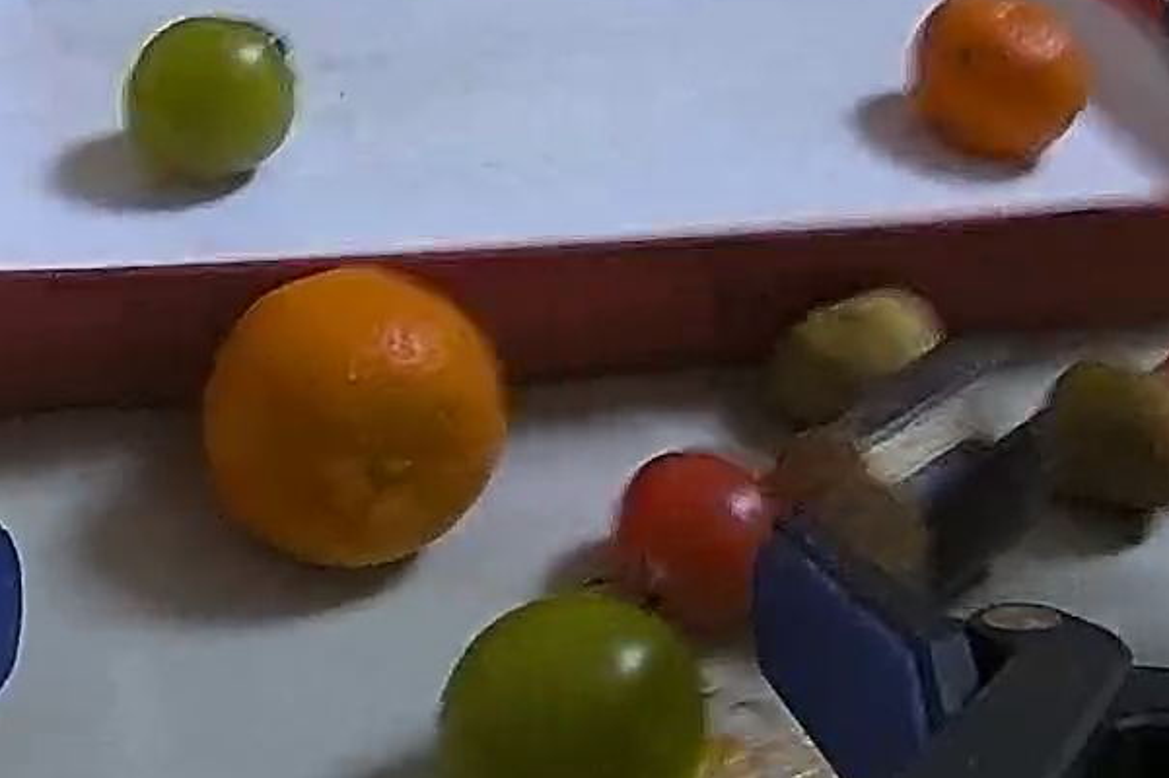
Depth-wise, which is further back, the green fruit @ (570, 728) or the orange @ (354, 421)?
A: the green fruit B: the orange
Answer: B: the orange
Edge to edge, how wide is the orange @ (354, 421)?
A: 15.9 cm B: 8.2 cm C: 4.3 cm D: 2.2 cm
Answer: C: 4.3 cm
